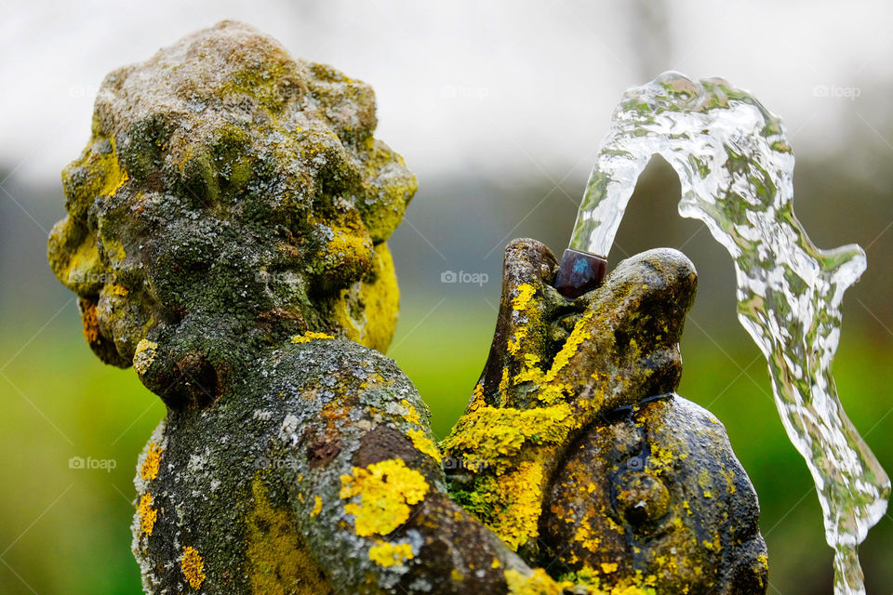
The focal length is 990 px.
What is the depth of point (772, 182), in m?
0.329
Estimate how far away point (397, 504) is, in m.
0.254
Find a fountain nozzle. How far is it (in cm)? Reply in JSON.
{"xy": [579, 273], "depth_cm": 32.2}
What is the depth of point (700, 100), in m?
0.326
